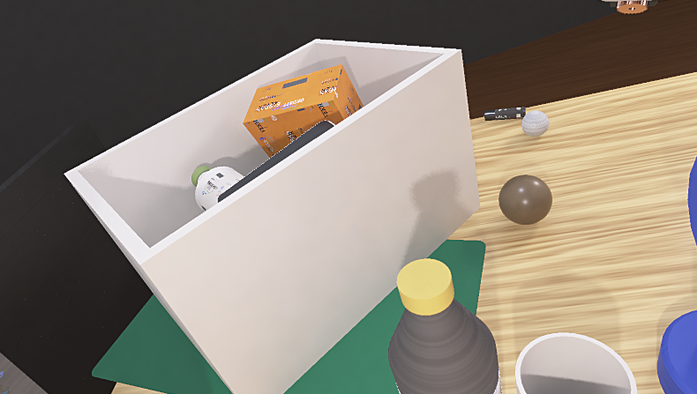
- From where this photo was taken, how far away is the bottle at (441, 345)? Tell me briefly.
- 10.0 inches or so.
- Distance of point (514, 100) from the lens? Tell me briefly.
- Estimated at 98.9 inches.
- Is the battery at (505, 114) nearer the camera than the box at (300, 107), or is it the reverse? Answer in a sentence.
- It looks like the box is nearer.
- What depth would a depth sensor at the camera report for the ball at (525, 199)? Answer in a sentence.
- I'd estimate 20.9 inches.
